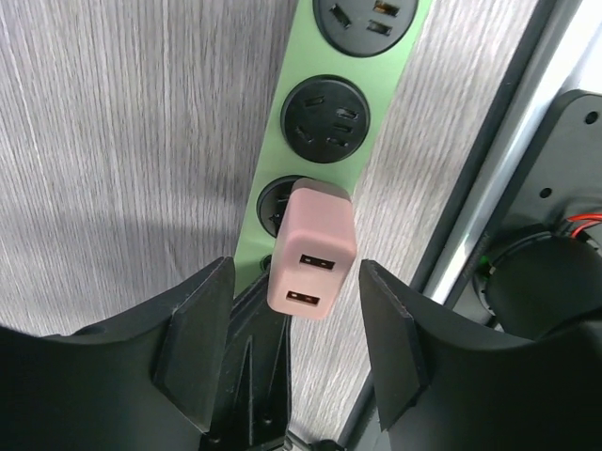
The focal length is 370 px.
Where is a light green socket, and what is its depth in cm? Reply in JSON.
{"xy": [310, 56], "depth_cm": 13.8}
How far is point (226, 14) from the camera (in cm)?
15.5
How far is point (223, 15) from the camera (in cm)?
15.6
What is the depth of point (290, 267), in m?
0.132
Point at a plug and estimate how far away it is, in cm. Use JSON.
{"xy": [314, 254], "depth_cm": 12.8}
